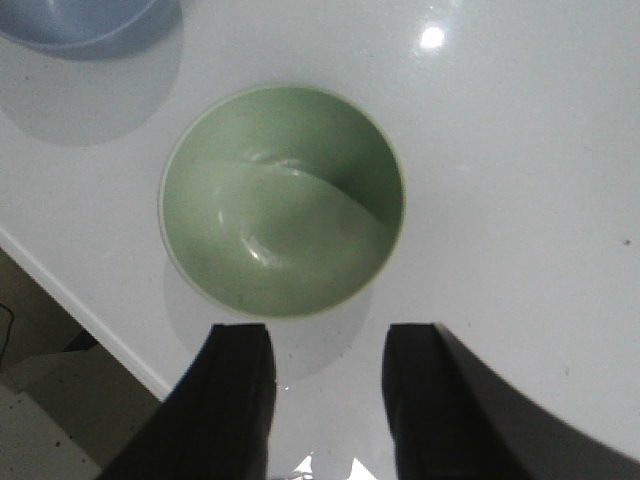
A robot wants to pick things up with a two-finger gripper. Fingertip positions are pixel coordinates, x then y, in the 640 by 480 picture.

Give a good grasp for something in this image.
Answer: [[297, 203], [401, 148]]

